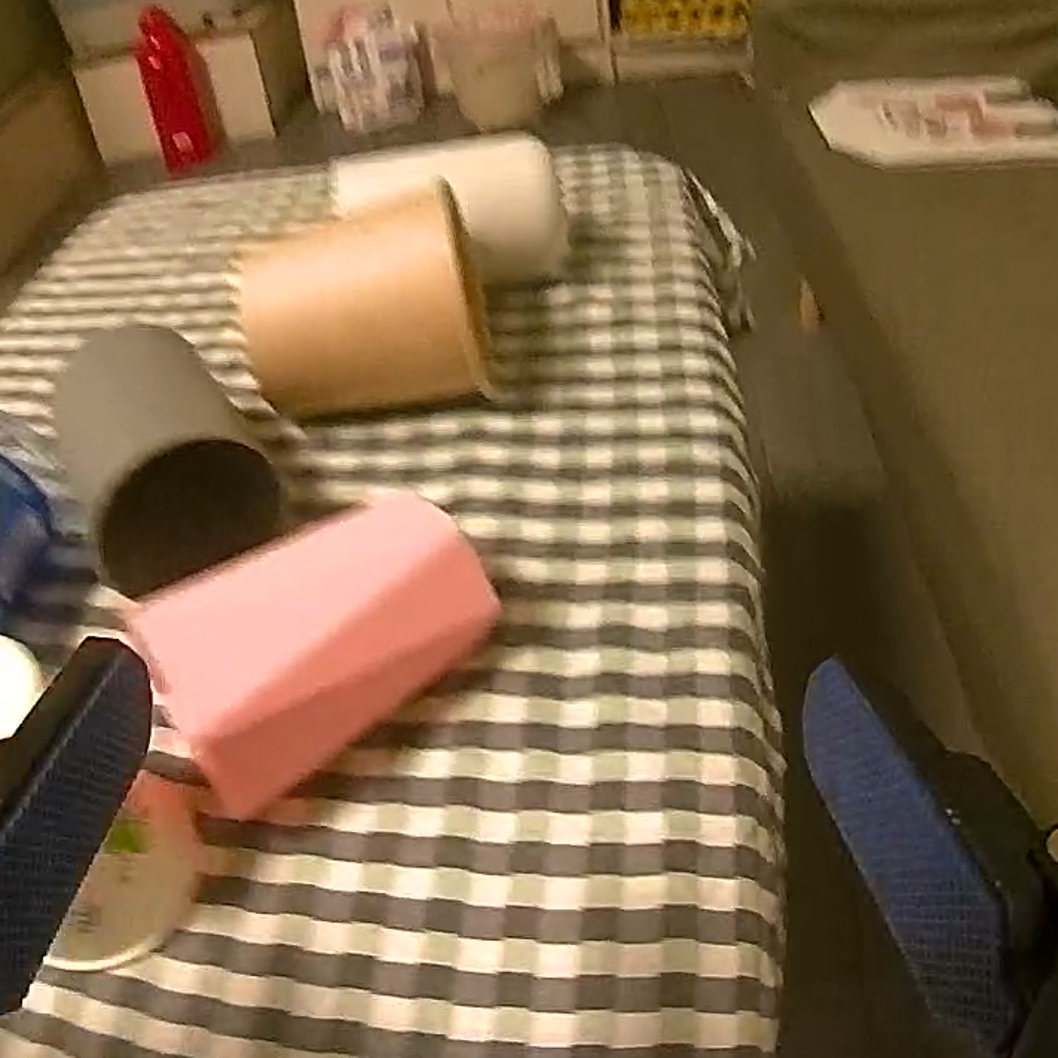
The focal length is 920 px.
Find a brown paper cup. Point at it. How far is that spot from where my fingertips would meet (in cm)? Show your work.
Where the fingertips would meet: pixel (490, 654), depth ≈ 12.9 cm
Brown paper cup: pixel (361, 311), depth ≈ 33.6 cm
Forward = object depth − fingertip depth = 33.6 − 12.9 = 20.7 cm
Right of the fingertips ≈ -4.6 cm
Down from the fingertips ≈ -7.0 cm
Total distance = √(forward² + right² + down²) = √(20.7² + (-4.6)² + (-7.0)²) = 22.3 cm
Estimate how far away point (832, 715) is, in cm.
9.9
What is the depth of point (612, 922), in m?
0.204
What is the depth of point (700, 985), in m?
0.187
